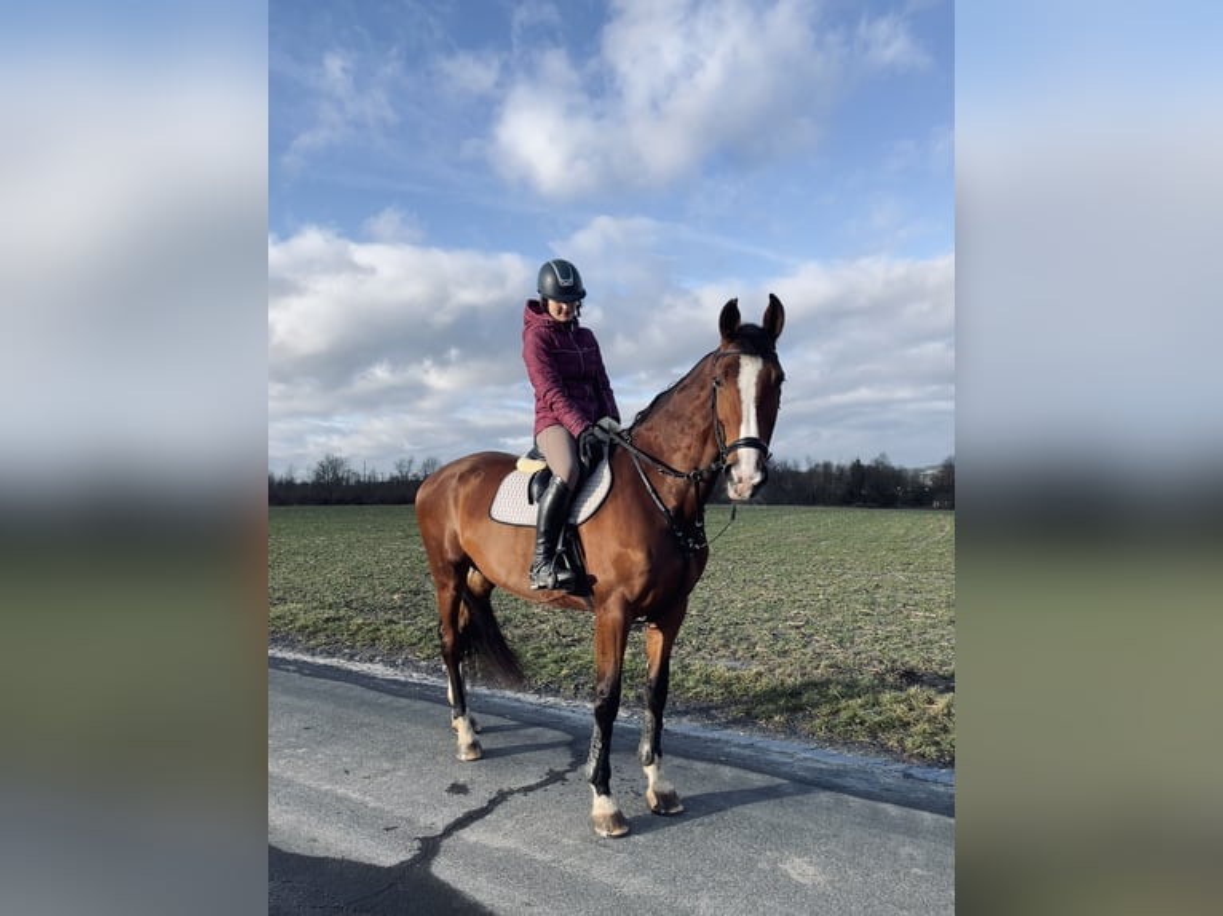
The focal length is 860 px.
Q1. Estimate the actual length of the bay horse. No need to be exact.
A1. 8 ft

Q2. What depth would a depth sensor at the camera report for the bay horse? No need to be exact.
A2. 12 ft

